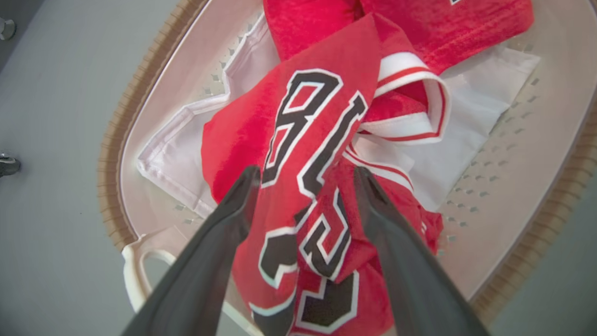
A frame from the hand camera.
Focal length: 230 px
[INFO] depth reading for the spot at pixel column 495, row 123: 18 centimetres
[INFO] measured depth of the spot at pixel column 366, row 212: 9 centimetres
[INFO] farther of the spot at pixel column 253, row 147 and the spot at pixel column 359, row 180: The spot at pixel column 253, row 147
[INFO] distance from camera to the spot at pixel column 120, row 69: 32 centimetres
